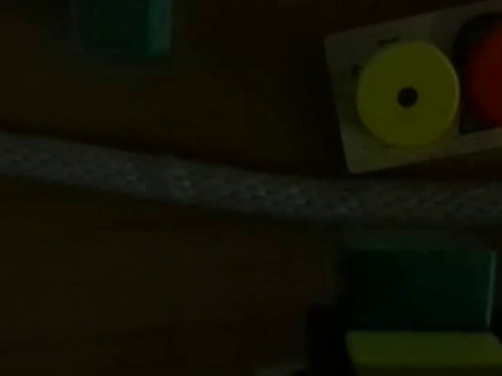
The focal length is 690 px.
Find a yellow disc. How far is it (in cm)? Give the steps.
Position in the image: (406, 96)
Edge pixels: (407, 42), (407, 147)
Size in pixels = 147 − 42 = 105 px
Physical size ≈ 3.6 cm
Depth = focal length × physical size ÷ size in pixels = 690 × 3.6 ÷ 105 = 23.7 cm
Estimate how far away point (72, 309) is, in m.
0.318
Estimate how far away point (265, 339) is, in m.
0.316
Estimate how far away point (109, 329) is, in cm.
32.0
